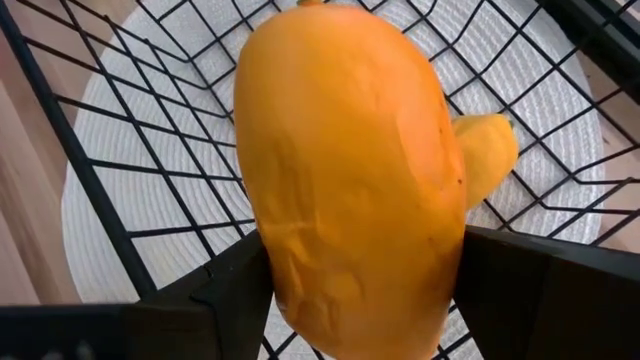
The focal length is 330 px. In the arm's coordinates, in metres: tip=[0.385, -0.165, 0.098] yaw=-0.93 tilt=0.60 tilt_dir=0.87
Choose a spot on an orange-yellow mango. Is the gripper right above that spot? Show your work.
Orange-yellow mango: pixel (349, 180)
Going straight down, the gripper lands at: (357, 236)
Offset right in the picture ≈ 0.001 m
Offset up in the picture ≈ 0.011 m
Picture right, in the arm's axes = (cos(yaw), sin(yaw)) = (cos(-0.93), sin(-0.93)) = (0.598, -0.802)
Picture up, in the arm's axes = (-sin(yaw), cos(yaw)) = (0.802, 0.598)
Move = offset right · picture right + offset up · picture up = 0.001 · (0.598, -0.802) + 0.011 · (0.802, 0.598) = (0.009, 0.006) m
New position = tip + move = (0.385, -0.165) + (0.009, 0.006) = (0.394, -0.159) m
Distance to move = √(0.009² + 0.006²) = 0.011 m
Lined up (within 0.02 m)? 0.011 < 0.02, so yes
